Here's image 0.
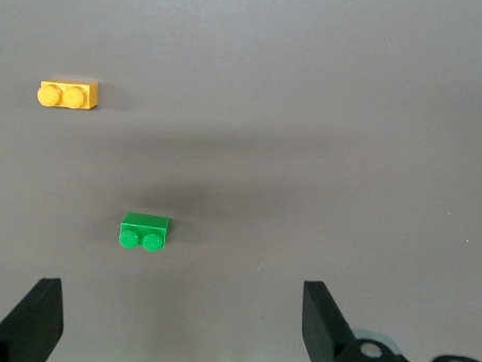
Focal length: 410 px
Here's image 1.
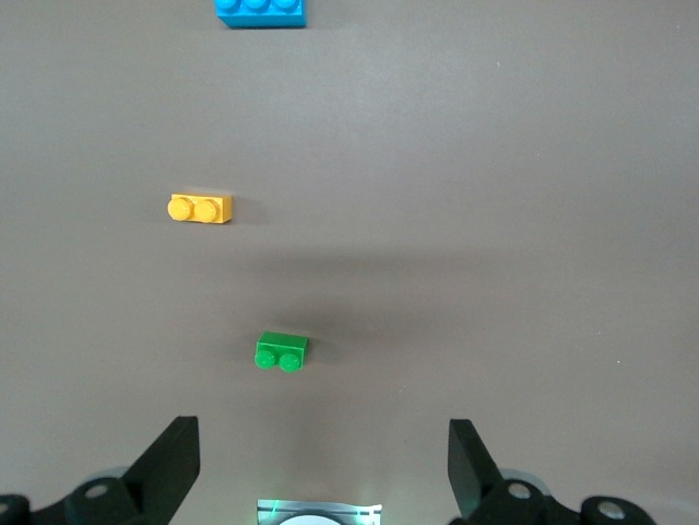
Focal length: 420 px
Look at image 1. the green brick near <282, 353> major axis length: 0.066 metres.
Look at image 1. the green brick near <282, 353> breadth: 0.047 metres.
